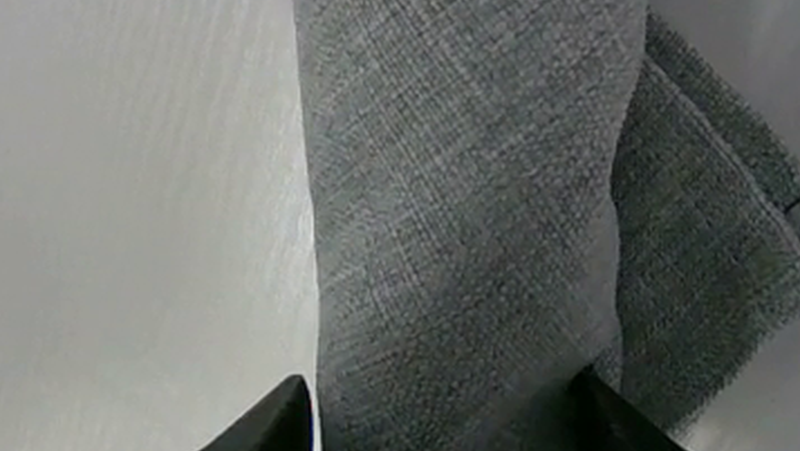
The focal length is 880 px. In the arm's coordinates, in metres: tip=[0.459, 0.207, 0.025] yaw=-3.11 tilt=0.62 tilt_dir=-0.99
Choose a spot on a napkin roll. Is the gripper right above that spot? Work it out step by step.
Napkin roll: pixel (458, 126)
Spot straight below the gripper: (441, 362)
Error right in the image ≈ 0.009 m
Error up in the image ≈ 0.045 m
Image right, in the arm's axes = (cos(yaw), sin(yaw)) = (cos(-3.11), sin(-3.11)) = (-1.000, -0.032)
Image up, in the arm's axes = (-sin(yaw), cos(yaw)) = (0.032, -1.000)
Move = error right × image right + error up × image up = 0.009 × (-1.000, -0.032) + 0.045 × (0.032, -1.000) = (-0.008, -0.045) m
New position = tip + move = (0.459, 0.207) + (-0.008, -0.045) = (0.451, 0.162) m
Distance to move = √((-0.008)² + (-0.045)²) = 0.046 m
Lined up (within 0.02 m)? 0.046 ≥ 0.02, so no
